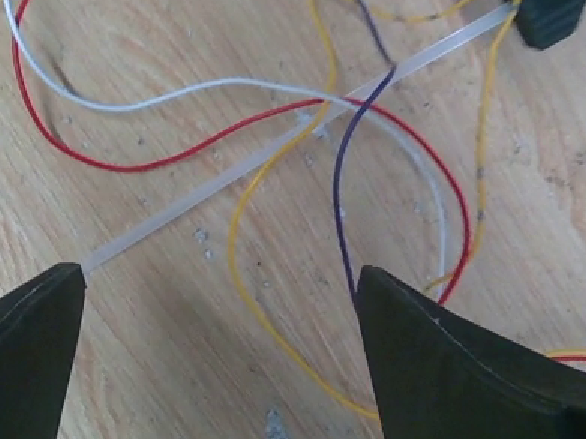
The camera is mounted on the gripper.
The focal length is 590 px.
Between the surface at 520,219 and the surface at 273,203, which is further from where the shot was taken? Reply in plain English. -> For the surface at 273,203 versus the surface at 520,219, the deeper object is the surface at 520,219.
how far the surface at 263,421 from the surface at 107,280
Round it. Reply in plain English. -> distance from the surface at 263,421 to the surface at 107,280 is roughly 7 cm
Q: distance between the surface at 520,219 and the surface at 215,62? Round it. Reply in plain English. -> The straight-line distance between the surface at 520,219 and the surface at 215,62 is 14 cm.
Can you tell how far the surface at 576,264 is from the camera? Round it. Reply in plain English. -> In camera coordinates, the surface at 576,264 has a depth of 26 cm.
